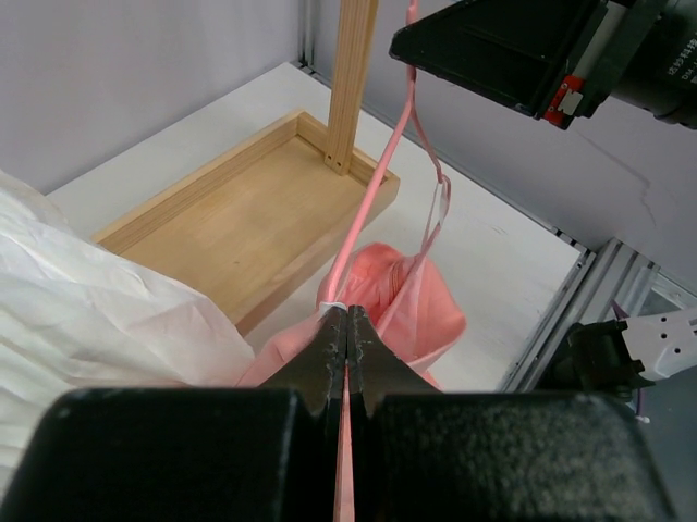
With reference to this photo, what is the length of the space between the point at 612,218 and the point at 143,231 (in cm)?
76.2

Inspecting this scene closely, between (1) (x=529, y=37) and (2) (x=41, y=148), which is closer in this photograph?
(1) (x=529, y=37)

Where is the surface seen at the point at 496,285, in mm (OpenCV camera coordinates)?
(232, 46, 673)

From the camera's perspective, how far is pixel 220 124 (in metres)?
0.79

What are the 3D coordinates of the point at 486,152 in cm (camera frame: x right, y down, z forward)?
(26.0, -19.7, 81.2)

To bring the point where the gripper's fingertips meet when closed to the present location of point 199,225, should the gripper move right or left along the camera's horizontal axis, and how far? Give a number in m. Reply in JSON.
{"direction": "left", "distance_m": 0.228}

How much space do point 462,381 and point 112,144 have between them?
2.175 ft

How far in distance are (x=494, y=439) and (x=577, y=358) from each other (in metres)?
0.55

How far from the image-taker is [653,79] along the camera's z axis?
18.5 centimetres

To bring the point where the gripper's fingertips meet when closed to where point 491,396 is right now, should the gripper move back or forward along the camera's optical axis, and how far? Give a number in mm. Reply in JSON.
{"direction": "back", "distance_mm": 114}

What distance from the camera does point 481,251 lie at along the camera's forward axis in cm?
70.4

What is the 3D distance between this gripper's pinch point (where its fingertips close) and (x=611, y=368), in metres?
0.44

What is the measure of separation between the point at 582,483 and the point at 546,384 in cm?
62.5

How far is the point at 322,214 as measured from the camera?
698 mm

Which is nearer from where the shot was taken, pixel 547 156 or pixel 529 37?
pixel 529 37

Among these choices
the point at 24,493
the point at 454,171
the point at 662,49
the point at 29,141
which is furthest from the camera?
the point at 454,171

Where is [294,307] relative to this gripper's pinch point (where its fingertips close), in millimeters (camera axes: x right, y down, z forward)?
(-76, 54, 457)

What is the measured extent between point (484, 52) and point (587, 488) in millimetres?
199

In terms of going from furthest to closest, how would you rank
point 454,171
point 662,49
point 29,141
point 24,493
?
point 454,171 → point 29,141 → point 662,49 → point 24,493

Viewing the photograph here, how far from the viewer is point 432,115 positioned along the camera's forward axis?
0.84 metres

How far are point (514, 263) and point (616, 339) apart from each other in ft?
0.82

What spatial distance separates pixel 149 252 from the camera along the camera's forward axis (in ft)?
2.04

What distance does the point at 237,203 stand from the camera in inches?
27.11

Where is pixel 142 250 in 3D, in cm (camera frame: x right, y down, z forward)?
(-30.2, -0.8, 62.2)

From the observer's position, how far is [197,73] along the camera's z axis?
75.8 cm

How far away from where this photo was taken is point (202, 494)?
0.03 metres
